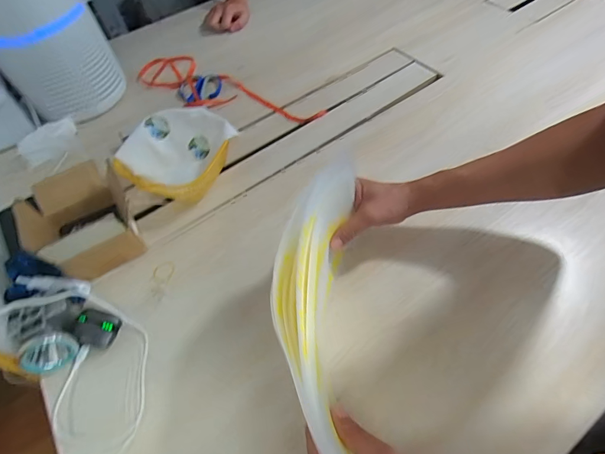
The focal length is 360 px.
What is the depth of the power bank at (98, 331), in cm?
47.5
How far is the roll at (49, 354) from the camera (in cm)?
44.1
